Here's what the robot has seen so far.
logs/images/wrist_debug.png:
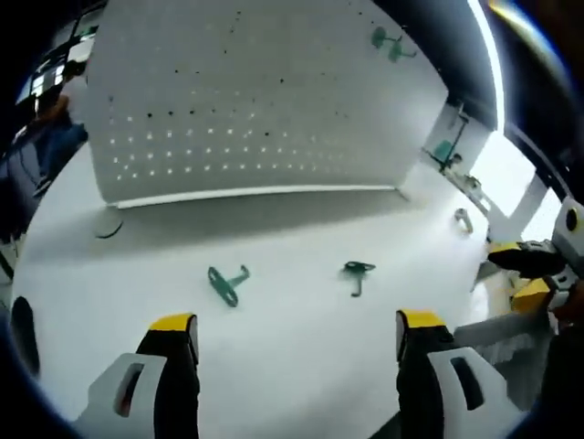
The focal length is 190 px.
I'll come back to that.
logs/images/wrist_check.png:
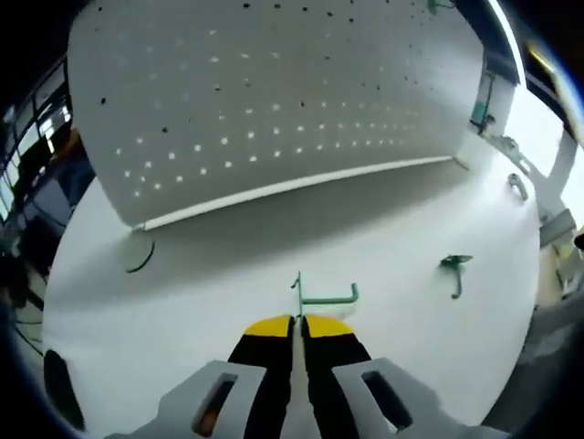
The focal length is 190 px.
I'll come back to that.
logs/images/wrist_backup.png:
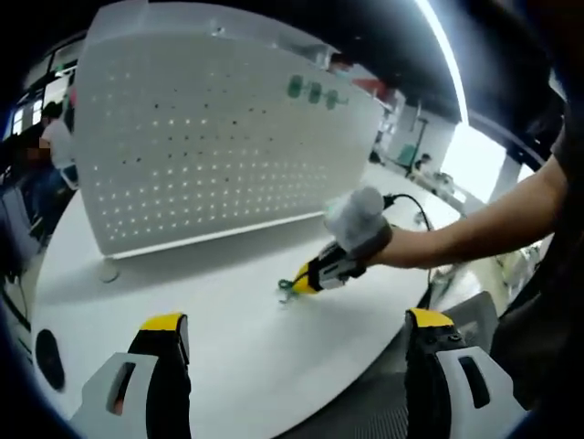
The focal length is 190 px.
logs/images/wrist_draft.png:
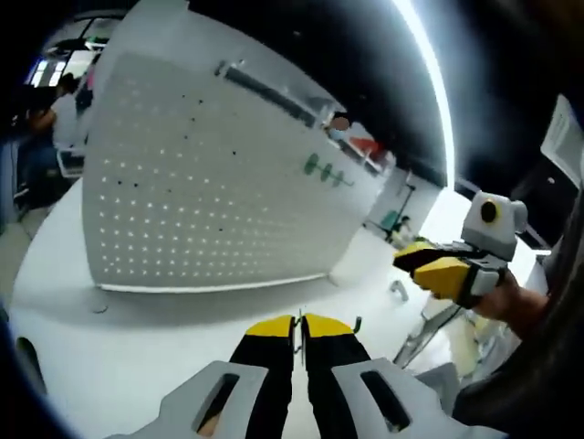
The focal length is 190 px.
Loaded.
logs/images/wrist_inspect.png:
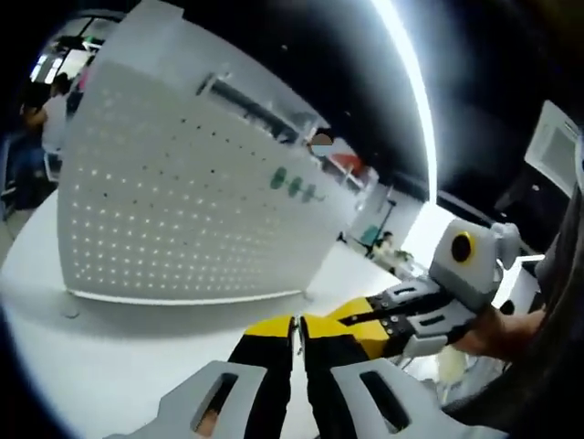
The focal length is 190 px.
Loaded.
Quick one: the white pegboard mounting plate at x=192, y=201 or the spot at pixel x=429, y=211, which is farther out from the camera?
The spot at pixel x=429, y=211
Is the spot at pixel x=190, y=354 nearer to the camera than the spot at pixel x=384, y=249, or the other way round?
The spot at pixel x=190, y=354
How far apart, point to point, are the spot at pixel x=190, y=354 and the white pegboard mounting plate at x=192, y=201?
260 millimeters
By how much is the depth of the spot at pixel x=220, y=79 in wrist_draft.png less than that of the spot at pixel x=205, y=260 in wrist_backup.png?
137 millimeters
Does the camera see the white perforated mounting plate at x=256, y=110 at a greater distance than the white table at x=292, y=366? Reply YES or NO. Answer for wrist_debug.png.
YES
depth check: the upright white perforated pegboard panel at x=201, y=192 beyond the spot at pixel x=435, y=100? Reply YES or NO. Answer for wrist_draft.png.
NO
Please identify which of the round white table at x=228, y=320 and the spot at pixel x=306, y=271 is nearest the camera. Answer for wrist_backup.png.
The round white table at x=228, y=320
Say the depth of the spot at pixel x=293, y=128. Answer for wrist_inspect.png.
2579 millimeters
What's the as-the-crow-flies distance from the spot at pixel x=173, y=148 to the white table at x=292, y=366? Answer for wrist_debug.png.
269 millimeters
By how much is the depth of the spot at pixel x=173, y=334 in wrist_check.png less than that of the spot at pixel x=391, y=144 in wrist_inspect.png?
3300 millimeters
